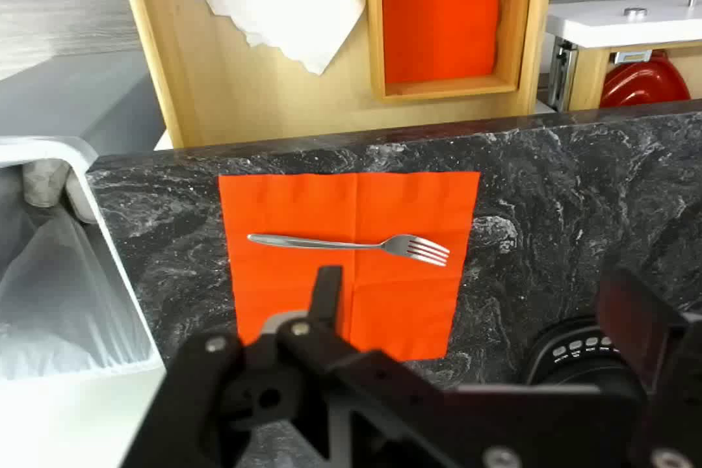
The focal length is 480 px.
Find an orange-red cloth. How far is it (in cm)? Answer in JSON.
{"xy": [363, 208], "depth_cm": 46.1}
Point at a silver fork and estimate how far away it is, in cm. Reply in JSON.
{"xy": [409, 246], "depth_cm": 49.2}
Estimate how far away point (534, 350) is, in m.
0.608
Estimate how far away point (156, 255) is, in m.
0.454
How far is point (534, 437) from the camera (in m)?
0.084
